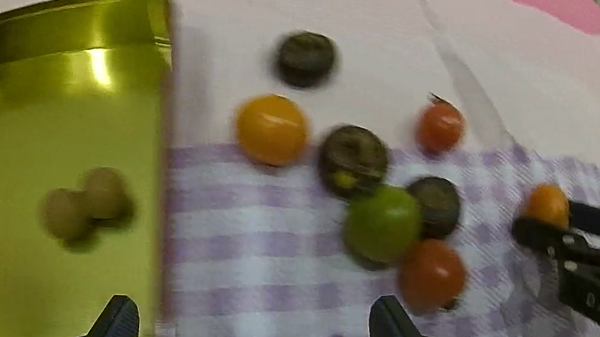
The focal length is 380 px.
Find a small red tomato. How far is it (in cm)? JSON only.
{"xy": [440, 128], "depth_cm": 20.0}
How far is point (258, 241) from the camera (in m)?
0.184
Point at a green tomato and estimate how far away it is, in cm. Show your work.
Location: (383, 221)
Edge pixels: (373, 262), (392, 186)
Size in the image = √((392 - 373)² + (262 - 186)²) = 78 px
Actual size ≈ 3.6 cm
Depth = focal length × actual size / size in the image = 380 × 3.6 / 78 = 17.5 cm
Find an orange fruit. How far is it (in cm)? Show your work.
Location: (272, 125)
Edge pixels: (236, 130), (307, 130)
Size in the image = 307 - 236 = 71 px
Actual size ≈ 3.6 cm
Depth = focal length × actual size / size in the image = 380 × 3.6 / 71 = 19.3 cm
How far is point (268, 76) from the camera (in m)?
0.234
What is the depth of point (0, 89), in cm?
21.5
